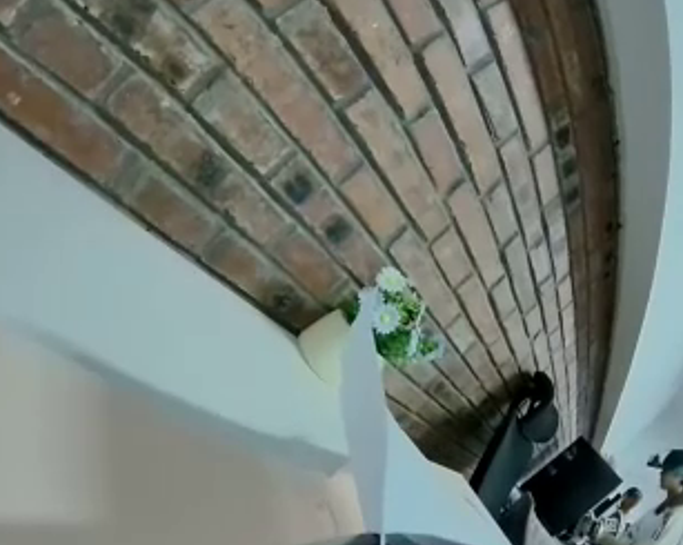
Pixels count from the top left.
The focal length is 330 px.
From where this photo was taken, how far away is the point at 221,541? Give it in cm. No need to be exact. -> 13cm
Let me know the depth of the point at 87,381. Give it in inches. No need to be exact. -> 6in
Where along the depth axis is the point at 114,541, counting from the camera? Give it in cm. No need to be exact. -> 9cm
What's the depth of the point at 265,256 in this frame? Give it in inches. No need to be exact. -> 17in
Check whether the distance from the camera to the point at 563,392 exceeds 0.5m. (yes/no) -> yes
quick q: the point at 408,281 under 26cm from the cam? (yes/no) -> no
